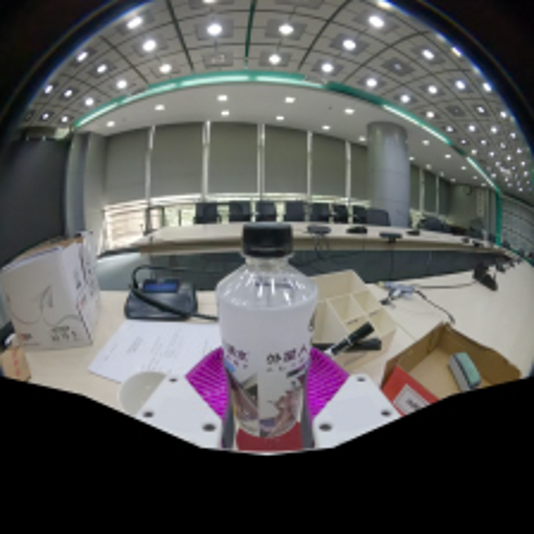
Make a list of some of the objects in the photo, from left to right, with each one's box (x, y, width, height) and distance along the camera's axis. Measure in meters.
- white paper sheet: [88, 319, 134, 62], 0.340 m
- black office chair: [193, 203, 29, 21], 4.211 m
- black office chair: [229, 200, 21, 22], 4.485 m
- black office chair: [255, 200, 22, 22], 4.865 m
- black office chair: [284, 200, 21, 22], 4.942 m
- black office chair: [310, 203, 21, 19], 5.245 m
- beige compartment organizer: [312, 272, 84, 93], 0.384 m
- black office chair: [331, 205, 17, 19], 5.503 m
- black office chair: [353, 205, 14, 19], 5.682 m
- black office chair: [367, 207, 24, 19], 3.076 m

